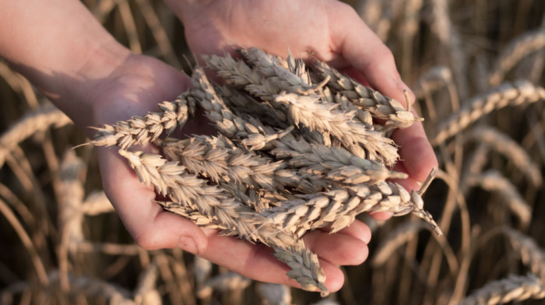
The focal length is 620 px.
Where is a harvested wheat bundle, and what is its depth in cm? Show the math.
Position in the image: (275, 156)
Edge pixels: (97, 137), (424, 186)
Apparent size = √((424 − 97)² + (186 − 137)²) = 331 px
Physical size ≈ 15.5 cm
Depth = focal length × physical size / apparent size = 620 × 15.5 / 331 = 29.0 cm
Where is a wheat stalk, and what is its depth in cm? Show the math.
Position in the image: (225, 214)
Edge pixels: (121, 150), (326, 289)
Apparent size = √((326 − 121)² + (289 − 150)²) = 248 px
Physical size ≈ 11.5 cm
Depth = focal length × physical size / apparent size = 620 × 11.5 / 248 = 28.8 cm
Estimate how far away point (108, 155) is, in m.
0.315
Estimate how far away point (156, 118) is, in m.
0.297
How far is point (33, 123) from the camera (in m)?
0.378
